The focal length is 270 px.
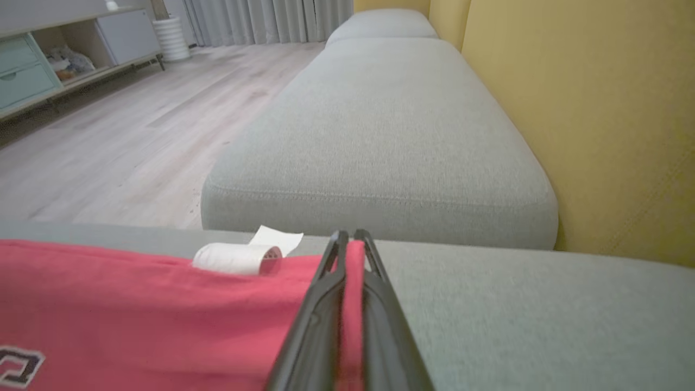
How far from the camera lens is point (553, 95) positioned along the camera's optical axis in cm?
43.6

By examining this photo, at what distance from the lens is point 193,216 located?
2.816ft

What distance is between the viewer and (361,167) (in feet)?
1.270

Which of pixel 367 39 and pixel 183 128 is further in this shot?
pixel 183 128

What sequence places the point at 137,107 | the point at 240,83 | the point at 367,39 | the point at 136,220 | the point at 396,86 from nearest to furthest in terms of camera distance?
the point at 396,86 < the point at 136,220 < the point at 367,39 < the point at 137,107 < the point at 240,83

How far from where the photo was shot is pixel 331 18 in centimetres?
280.6

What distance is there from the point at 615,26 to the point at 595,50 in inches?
1.42

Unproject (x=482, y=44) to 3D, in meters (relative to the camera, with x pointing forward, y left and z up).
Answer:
(0.822, -0.423, 0.541)

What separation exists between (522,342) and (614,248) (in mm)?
275

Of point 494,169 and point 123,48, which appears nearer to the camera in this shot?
point 494,169

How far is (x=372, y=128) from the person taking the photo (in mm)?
448

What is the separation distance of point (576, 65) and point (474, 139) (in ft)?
0.586

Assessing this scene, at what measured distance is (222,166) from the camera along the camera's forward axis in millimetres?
425

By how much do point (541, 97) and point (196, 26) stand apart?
3.836 m

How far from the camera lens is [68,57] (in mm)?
1748

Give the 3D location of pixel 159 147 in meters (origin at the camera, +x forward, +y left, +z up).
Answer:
(1.235, 0.882, 0.327)

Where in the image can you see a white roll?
[239,258]

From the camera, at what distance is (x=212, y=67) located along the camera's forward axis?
92.61 inches
